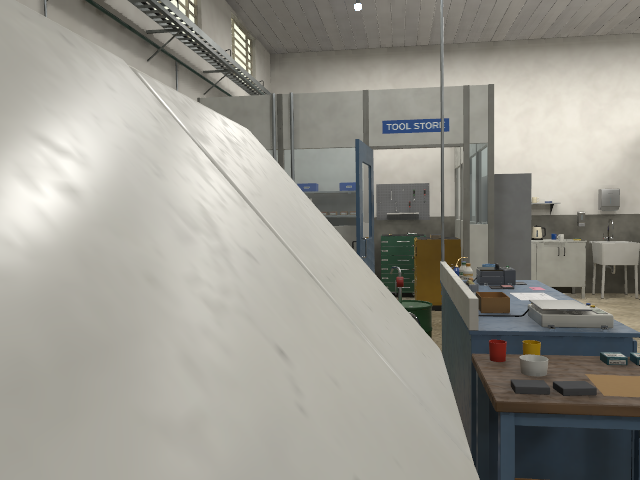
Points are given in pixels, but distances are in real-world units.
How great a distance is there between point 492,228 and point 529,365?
157.86 inches

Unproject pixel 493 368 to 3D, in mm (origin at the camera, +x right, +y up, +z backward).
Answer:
(659, -488, -2114)

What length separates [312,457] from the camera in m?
0.225

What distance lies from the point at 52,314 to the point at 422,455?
0.885ft

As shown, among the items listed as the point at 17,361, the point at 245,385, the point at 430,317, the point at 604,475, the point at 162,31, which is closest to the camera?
the point at 17,361

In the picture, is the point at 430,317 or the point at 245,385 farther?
the point at 430,317

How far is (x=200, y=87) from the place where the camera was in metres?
6.324

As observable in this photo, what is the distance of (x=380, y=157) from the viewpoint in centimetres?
955.2

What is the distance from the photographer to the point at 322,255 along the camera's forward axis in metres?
0.588

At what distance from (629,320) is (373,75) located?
5.458 meters

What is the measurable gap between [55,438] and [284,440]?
0.349 feet

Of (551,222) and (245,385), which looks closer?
(245,385)

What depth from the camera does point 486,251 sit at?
586.1cm

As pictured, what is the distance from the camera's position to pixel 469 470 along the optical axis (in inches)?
16.92

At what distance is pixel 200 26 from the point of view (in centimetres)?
638.6

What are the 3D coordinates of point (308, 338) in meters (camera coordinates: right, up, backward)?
(-0.007, -0.060, -0.337)

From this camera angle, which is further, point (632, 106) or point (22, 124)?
point (632, 106)

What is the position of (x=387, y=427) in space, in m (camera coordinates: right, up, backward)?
(0.041, -0.114, -0.337)

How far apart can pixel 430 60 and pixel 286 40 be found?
243.5 centimetres

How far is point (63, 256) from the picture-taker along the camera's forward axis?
18.3cm

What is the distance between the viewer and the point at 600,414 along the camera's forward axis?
1707 millimetres

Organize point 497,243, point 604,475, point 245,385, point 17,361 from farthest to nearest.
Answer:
point 497,243 > point 604,475 > point 245,385 > point 17,361

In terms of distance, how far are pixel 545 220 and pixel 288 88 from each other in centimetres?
490.1
